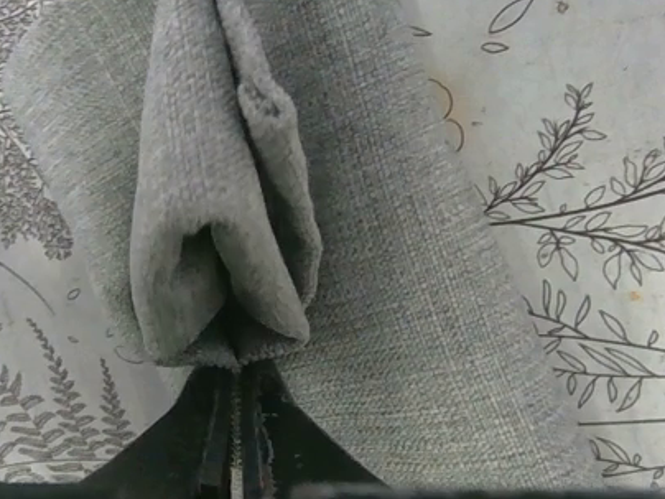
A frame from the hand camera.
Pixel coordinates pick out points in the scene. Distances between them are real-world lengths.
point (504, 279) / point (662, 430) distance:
4.3 centimeters
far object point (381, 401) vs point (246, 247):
Point (381, 401)
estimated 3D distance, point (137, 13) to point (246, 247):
5.8 centimeters
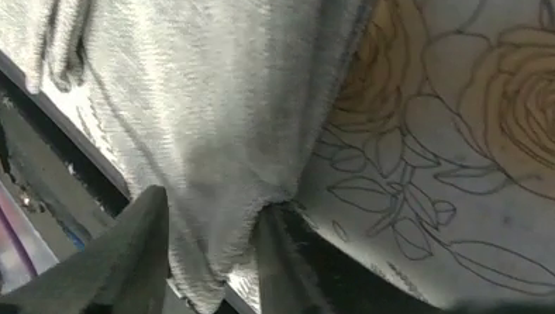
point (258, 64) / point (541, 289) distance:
5.9 centimeters
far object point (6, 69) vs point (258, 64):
Point (6, 69)
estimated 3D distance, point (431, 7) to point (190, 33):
5.2 centimeters
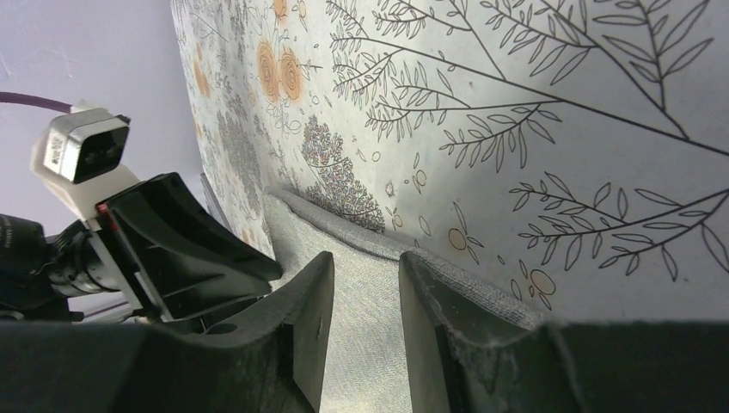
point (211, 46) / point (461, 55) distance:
33.4 centimeters
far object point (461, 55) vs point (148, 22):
Point (148, 22)
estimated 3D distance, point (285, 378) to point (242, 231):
46.8 centimeters
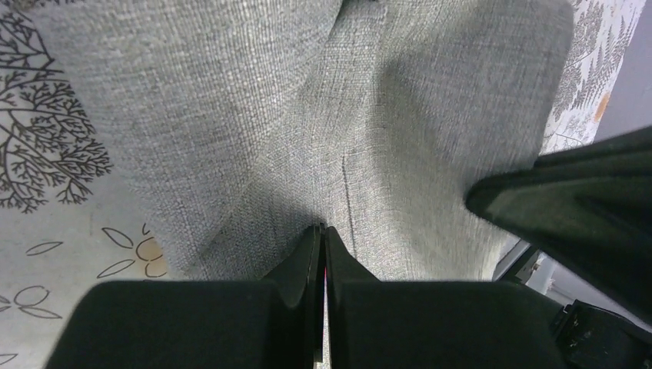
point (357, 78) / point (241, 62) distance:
5.5 centimeters
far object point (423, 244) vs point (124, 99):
Point (423, 244)
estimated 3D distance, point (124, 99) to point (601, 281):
15.9 centimeters
